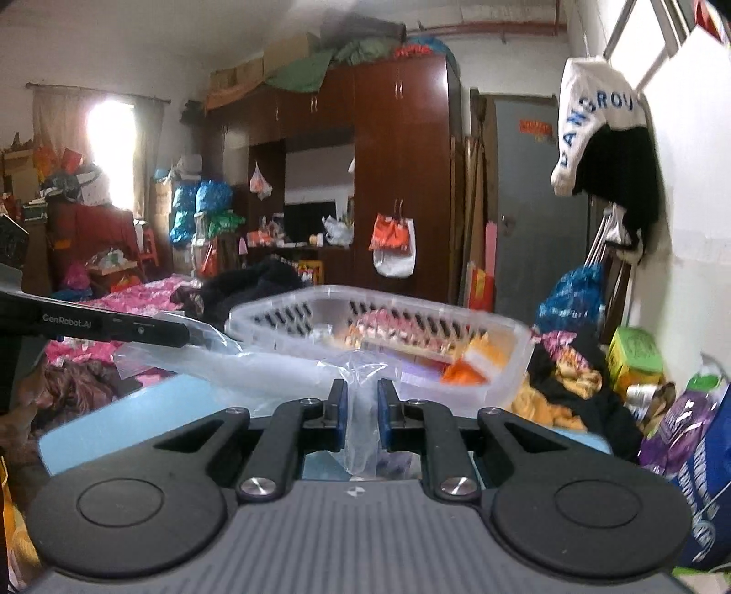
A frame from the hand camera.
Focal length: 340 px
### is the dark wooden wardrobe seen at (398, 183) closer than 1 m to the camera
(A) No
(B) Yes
A

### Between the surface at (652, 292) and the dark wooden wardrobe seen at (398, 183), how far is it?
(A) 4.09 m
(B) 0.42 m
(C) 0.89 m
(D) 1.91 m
D

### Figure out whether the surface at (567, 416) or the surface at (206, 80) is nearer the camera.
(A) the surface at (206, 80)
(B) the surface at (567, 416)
B

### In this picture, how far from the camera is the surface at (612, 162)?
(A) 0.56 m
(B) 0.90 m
B

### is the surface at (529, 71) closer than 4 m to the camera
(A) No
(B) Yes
B

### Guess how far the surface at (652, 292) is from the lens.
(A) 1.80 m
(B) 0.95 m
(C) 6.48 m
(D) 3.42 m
B

